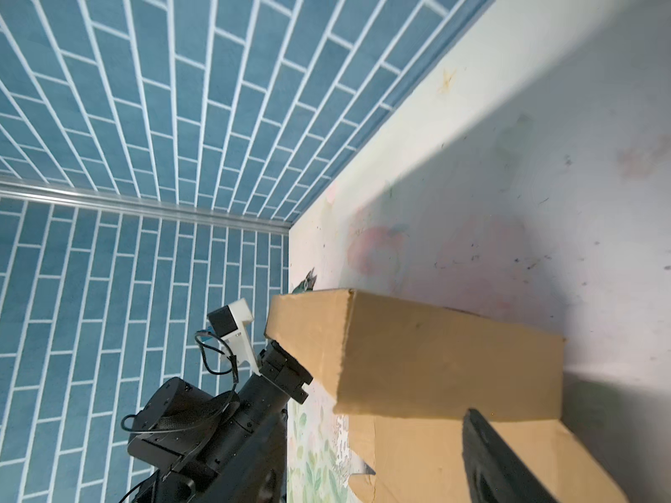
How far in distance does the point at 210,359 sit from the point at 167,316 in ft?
0.495

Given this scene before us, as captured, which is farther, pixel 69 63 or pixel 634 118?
pixel 69 63

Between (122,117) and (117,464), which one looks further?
(117,464)

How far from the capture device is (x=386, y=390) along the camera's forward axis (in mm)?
117

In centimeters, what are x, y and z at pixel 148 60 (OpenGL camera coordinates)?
(-24.5, 23.7, -42.4)

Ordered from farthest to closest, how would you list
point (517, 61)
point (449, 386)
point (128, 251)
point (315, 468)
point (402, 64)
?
point (128, 251)
point (315, 468)
point (402, 64)
point (517, 61)
point (449, 386)

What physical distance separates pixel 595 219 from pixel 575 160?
0.162ft

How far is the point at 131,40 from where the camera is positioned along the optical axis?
1.302 ft

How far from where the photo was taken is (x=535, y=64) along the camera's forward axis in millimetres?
248

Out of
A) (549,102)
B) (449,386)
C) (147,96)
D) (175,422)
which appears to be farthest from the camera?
(147,96)

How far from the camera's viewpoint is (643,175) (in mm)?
169

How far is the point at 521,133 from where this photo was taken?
0.253 metres

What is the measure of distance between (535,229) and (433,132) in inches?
7.42

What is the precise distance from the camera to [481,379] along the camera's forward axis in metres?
0.141

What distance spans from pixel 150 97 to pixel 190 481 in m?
0.498

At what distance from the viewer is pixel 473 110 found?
0.307 m

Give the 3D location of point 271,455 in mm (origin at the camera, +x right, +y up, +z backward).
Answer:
(-17, -54, -80)

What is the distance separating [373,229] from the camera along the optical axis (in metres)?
0.473

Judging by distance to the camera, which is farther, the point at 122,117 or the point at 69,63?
the point at 122,117

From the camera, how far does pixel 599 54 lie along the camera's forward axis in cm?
20.2

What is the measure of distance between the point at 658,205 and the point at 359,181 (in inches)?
16.24

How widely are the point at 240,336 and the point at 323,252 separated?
0.319 m

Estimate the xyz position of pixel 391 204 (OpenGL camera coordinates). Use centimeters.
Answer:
(9.0, 6.6, -42.9)
